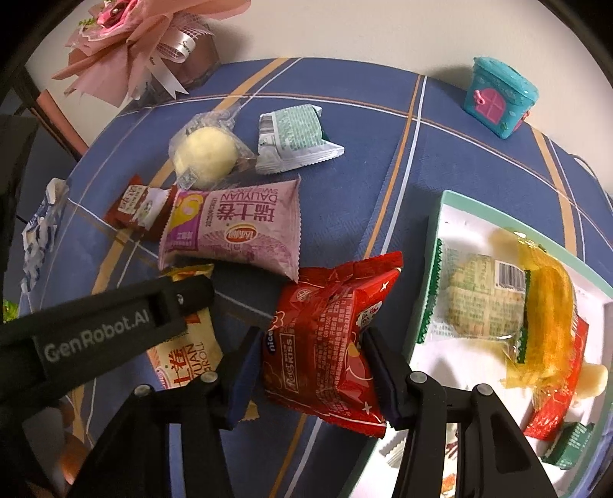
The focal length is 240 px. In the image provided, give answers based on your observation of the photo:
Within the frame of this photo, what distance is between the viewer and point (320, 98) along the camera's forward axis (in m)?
0.21

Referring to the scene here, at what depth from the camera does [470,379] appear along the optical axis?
0.11m

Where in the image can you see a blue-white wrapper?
(38,230)

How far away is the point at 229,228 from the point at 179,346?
7.0 centimetres

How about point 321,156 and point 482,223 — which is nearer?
point 482,223

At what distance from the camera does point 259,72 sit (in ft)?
0.86

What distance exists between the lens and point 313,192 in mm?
167

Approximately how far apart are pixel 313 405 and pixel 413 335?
0.197ft

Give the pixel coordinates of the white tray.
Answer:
(452,215)

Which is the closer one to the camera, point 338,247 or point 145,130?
point 338,247

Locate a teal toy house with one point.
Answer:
(498, 96)

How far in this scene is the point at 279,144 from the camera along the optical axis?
15.8 centimetres

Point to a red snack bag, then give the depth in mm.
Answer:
[330,341], 86 mm

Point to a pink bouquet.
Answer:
(134, 46)

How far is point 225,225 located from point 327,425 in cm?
12.9

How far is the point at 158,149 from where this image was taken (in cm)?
22.0

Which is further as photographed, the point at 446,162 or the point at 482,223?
the point at 446,162

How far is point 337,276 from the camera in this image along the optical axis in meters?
0.11

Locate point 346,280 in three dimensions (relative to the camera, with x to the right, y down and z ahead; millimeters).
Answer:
(16, 5, 106)

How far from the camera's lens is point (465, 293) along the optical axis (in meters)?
0.11

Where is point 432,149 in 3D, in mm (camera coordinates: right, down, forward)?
(111, -109, 172)

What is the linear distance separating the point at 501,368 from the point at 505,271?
6.8 cm
